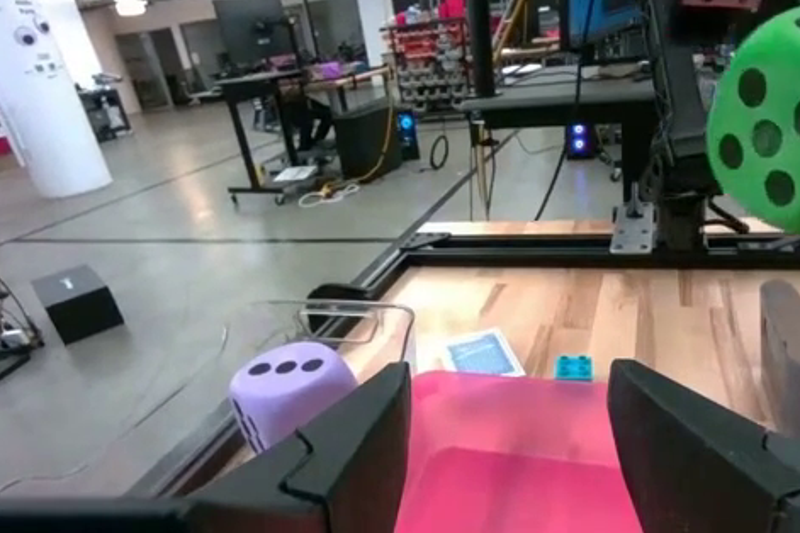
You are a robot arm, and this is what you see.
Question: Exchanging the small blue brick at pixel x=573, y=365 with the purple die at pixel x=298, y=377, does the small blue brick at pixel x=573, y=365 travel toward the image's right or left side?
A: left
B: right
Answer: A: left

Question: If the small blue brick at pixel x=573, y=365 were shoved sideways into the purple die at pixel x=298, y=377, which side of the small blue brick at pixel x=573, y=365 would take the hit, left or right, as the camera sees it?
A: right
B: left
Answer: B: left

